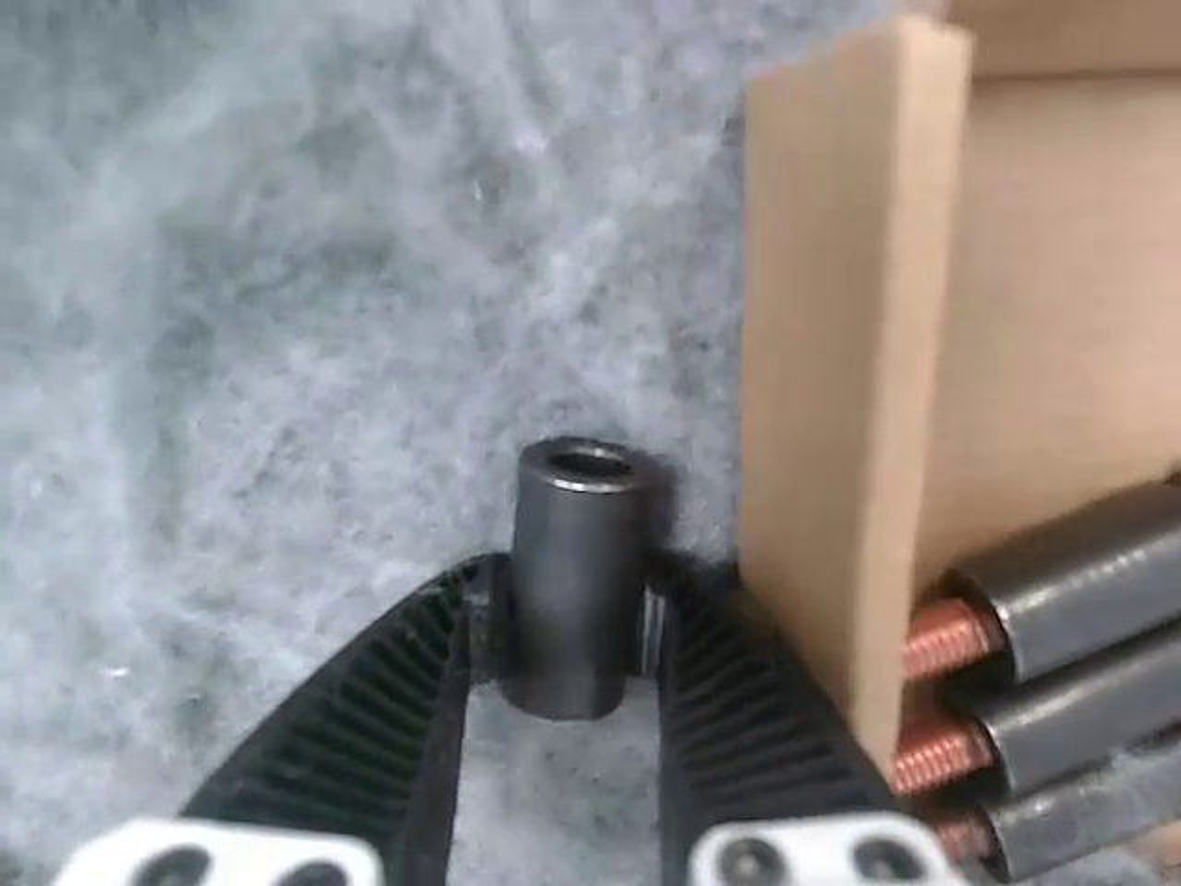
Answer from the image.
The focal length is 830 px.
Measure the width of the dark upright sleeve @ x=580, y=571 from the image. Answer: About 18mm, judging by the image.
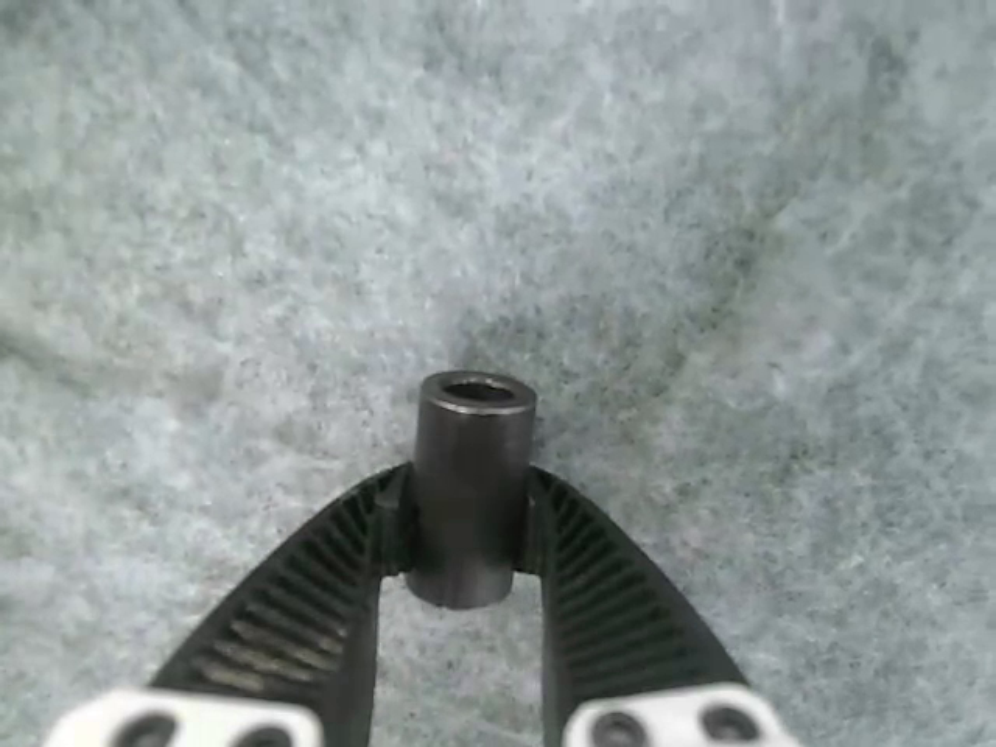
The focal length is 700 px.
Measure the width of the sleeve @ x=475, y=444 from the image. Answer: About 18mm, judging by the image.
